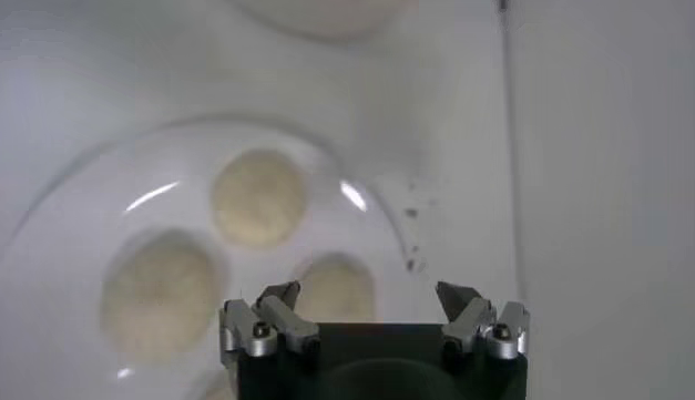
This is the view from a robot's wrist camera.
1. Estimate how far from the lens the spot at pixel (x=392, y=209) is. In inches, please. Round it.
14
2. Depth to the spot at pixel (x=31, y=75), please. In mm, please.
287
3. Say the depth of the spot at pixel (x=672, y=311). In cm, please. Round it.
30
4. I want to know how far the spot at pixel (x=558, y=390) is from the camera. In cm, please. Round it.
39
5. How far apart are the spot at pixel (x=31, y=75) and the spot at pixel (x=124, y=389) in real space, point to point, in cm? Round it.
25
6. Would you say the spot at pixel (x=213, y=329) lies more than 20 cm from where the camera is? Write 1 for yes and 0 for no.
1
